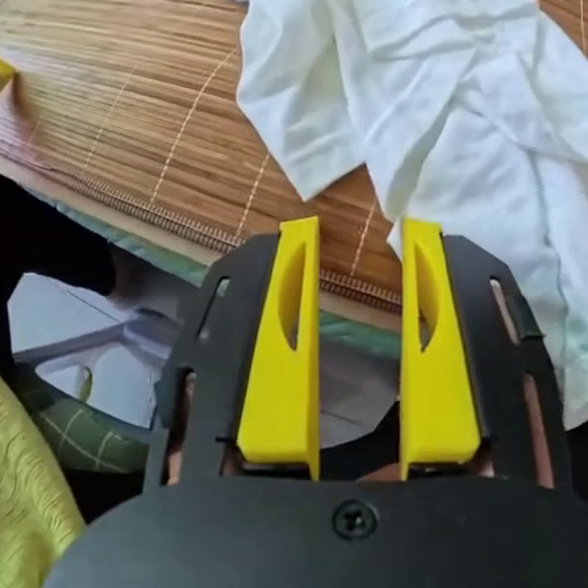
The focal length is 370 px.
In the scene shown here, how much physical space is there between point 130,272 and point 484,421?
0.786 metres

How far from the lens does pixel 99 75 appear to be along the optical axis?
0.674 feet

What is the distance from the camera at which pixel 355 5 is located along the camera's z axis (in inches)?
6.47

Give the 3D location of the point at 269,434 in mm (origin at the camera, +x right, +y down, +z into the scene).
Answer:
(-5, 26, 67)

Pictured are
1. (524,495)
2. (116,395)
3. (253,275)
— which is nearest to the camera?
(524,495)

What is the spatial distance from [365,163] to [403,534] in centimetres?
16.2

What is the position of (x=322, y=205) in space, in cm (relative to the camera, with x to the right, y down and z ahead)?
(1.4, -4.3, 17.5)

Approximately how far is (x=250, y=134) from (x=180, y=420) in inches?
6.14

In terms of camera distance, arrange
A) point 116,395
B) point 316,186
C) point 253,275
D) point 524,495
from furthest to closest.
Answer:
1. point 116,395
2. point 316,186
3. point 253,275
4. point 524,495

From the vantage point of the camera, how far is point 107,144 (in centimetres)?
19.5

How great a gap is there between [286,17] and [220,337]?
0.573 ft

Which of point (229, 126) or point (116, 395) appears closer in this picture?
point (229, 126)

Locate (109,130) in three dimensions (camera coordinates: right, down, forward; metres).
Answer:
(-0.114, -0.092, 0.196)

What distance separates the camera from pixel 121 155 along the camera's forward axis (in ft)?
0.631

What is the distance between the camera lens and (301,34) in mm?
166

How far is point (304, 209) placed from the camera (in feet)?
0.578

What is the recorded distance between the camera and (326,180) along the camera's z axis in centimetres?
17.2

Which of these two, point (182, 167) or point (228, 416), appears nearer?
point (228, 416)

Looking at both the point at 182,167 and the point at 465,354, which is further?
the point at 182,167

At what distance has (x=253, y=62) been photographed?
0.174m

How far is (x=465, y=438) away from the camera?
0.061m

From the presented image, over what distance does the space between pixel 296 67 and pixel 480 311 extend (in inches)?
6.19

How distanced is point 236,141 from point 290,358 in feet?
0.477
